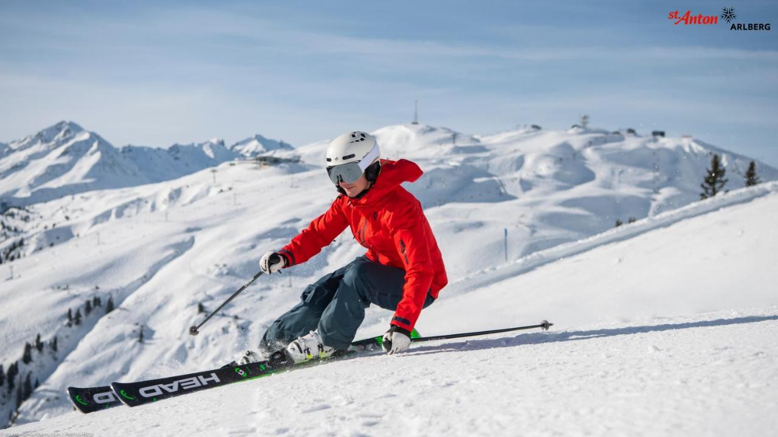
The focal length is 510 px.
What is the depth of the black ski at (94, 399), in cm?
369.7
